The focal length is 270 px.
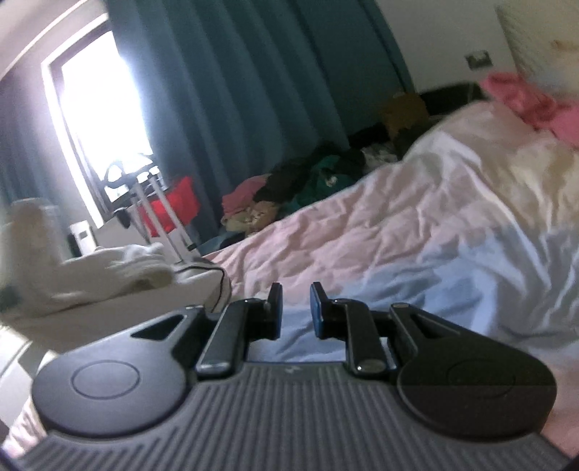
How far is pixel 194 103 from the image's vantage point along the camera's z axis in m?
1.39

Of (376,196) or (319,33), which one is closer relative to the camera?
(376,196)

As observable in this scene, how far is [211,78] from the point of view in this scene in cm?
137.9

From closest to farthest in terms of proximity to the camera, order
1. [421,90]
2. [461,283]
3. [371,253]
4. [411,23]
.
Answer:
[461,283], [371,253], [411,23], [421,90]

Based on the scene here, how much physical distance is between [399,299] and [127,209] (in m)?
1.79

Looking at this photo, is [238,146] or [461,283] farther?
[238,146]

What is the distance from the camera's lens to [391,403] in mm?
43

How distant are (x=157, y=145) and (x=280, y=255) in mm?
1318

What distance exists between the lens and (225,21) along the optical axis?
1.28 metres

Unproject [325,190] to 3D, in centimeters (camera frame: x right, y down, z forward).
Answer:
(13.3, -15.7, 116.2)

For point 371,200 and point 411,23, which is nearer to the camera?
point 371,200

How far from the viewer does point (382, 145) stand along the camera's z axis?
1.49m

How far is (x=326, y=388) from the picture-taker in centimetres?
4.9

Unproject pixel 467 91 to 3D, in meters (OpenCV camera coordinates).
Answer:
(0.944, -0.736, 1.118)

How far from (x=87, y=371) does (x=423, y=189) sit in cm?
53.0

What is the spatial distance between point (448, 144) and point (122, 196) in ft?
6.17

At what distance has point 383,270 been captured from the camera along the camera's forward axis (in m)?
0.34

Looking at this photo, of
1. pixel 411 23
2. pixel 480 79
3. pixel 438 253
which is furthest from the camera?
pixel 411 23

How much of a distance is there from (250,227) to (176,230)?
0.36 meters

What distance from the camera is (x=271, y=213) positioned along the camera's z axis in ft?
3.98

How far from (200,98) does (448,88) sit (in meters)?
1.46

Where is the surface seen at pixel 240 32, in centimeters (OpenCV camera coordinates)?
(-33.4, -119.1, 132.5)

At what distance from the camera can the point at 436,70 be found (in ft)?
4.41
